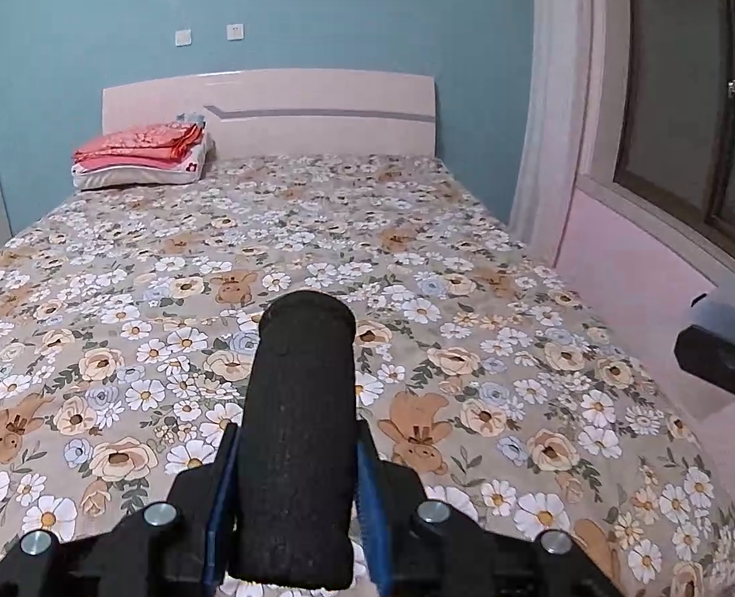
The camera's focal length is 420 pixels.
[INFO] d(pixel (431, 32), pixel (514, 429)) (centimetres): 206
[INFO] nearer item, pixel (546, 259) vs pixel (266, 235): pixel (266, 235)
[INFO] pixel (514, 429) or pixel (415, 31) farther away: pixel (415, 31)
